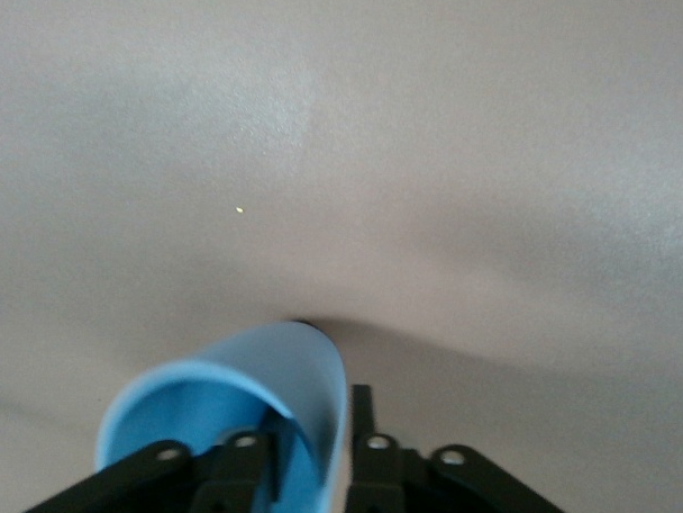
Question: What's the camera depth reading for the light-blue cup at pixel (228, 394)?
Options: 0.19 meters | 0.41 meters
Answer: 0.19 meters

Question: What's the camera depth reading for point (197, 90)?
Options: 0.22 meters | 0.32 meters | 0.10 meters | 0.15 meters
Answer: 0.22 meters

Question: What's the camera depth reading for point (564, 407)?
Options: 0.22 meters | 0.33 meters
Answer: 0.22 meters

